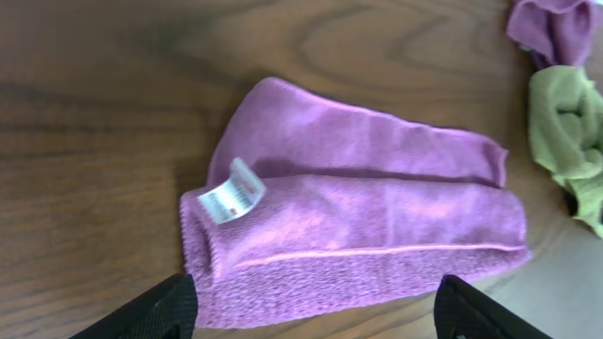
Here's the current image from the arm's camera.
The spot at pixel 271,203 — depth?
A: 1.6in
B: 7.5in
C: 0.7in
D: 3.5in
B

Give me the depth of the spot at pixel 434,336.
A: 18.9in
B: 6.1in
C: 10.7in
C

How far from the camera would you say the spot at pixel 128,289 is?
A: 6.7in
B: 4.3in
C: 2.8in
A

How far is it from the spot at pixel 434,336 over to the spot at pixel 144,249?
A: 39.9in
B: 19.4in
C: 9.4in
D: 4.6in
C

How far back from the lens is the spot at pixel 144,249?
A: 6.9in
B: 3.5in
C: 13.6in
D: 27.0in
A

